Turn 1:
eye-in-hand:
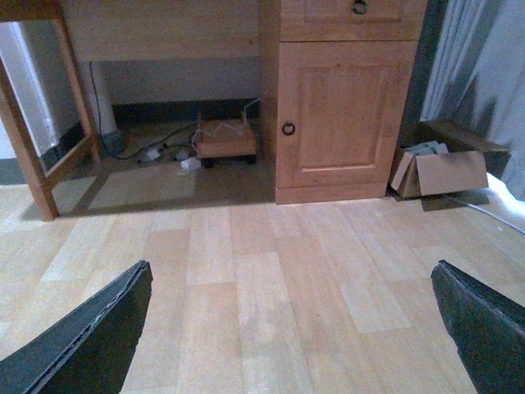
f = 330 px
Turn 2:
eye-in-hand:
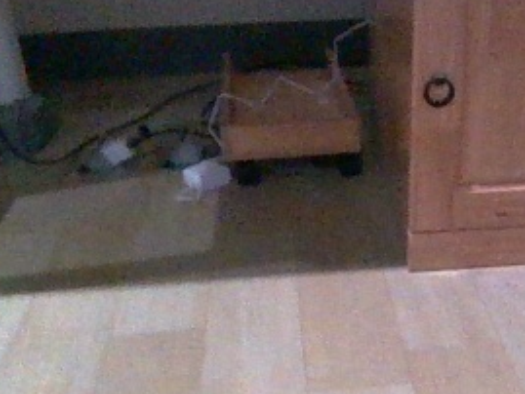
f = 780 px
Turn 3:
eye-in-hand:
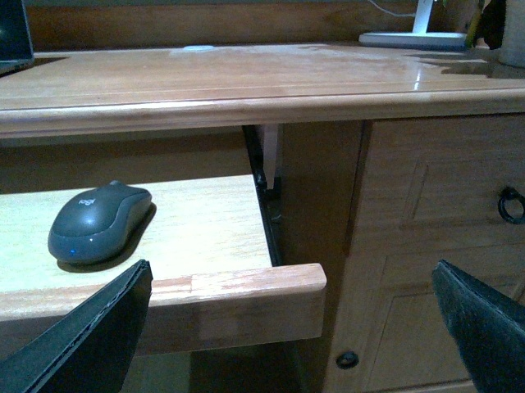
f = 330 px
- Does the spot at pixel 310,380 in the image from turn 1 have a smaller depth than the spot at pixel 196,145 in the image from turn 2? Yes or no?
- yes
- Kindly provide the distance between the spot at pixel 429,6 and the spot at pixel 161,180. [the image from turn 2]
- about 67.4 centimeters
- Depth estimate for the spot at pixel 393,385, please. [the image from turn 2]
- about 92.1 centimeters
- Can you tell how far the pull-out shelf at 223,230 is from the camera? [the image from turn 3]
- about 25.5 centimeters
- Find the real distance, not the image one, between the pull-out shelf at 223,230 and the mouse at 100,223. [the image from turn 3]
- about 8.6 centimeters
